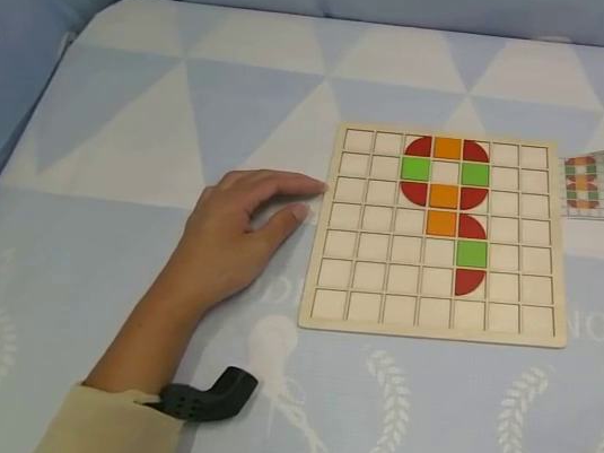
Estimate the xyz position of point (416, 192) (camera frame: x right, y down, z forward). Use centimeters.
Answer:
(10.6, -3.4, 49.4)

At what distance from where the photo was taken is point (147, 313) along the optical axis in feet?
1.41

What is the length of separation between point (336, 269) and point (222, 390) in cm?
12.9

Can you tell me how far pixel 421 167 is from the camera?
0.50 meters

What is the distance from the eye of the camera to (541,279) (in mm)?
447

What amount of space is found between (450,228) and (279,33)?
300 millimetres

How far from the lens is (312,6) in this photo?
58.5 centimetres

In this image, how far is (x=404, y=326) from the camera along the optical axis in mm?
450

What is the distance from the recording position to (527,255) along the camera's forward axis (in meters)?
0.46

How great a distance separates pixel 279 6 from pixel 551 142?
0.34 meters

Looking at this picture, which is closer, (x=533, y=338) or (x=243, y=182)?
(x=533, y=338)

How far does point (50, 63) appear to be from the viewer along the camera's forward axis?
2.013 feet

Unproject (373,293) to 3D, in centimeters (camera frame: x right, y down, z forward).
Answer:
(6.1, 6.4, 46.5)

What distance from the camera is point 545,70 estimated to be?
1.751 ft

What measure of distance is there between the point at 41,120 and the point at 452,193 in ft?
1.33

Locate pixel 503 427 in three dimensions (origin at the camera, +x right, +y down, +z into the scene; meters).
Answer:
(0.155, 0.174, 0.413)

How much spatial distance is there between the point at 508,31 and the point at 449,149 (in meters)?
0.19

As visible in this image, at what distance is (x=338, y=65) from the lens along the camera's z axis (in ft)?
1.86

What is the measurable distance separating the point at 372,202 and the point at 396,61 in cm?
18.6
